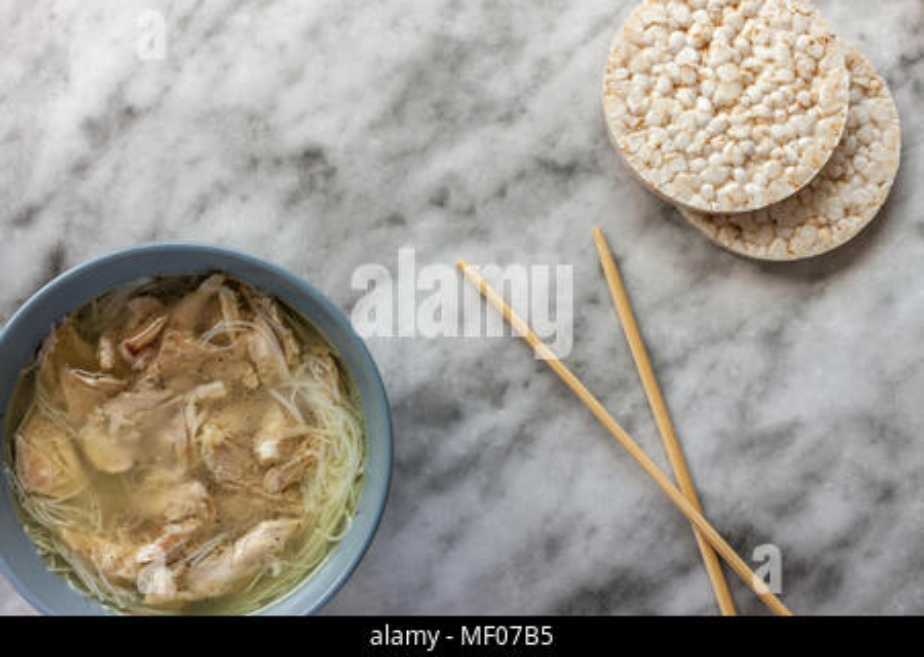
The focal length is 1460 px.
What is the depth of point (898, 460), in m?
0.569
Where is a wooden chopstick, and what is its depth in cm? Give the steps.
Location: (660, 417)
Opposite edges: (594, 228), (729, 614)
Size in the image = sqrt((729 - 594)**2 + (614 - 228)**2) = 409 px
Physical size ~ 15.8 cm
Depth = focal length * physical size / size in the image = 1460 * 15.8 / 409 = 56.4 cm
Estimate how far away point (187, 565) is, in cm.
50.7
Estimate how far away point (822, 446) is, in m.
0.569
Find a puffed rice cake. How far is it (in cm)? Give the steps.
Location: (830, 187)
Opposite edges: (754, 257), (896, 109)
Size in the image = sqrt((896 - 754)**2 + (257 - 109)**2) = 205 px
Physical size ~ 7.9 cm
Depth = focal length * physical size / size in the image = 1460 * 7.9 / 205 = 56.3 cm
